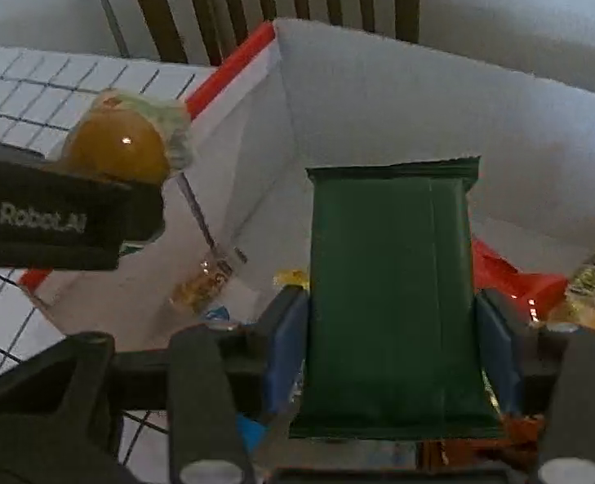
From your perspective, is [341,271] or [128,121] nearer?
[341,271]

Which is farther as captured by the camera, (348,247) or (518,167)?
(518,167)

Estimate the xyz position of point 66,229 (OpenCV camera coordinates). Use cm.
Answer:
(-4.4, -0.1, 10.9)

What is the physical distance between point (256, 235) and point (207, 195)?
0.165ft

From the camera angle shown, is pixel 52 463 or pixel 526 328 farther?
pixel 526 328

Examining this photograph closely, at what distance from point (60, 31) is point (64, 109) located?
1.289 feet

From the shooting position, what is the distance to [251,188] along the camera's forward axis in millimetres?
378

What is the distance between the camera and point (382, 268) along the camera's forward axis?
0.149 meters

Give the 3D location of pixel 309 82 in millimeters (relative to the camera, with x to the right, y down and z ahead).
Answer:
(6, -95, 353)

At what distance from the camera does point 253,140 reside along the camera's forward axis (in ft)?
1.181

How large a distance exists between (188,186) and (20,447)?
0.267 meters

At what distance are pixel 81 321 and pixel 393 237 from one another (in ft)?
0.620

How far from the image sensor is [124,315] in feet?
1.028

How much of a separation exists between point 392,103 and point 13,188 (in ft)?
0.874

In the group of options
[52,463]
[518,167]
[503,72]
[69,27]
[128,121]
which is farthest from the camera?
[69,27]

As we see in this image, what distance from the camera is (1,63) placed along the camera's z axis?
1.867 ft

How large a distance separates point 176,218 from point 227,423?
0.857ft

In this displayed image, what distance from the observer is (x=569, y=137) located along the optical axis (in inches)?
10.96

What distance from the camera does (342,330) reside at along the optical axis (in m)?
0.142

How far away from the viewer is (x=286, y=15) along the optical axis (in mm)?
948

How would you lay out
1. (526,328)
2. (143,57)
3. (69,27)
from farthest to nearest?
1. (143,57)
2. (69,27)
3. (526,328)

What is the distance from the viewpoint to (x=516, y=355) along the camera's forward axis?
100mm

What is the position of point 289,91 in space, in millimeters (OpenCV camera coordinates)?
(-6, -93, 368)
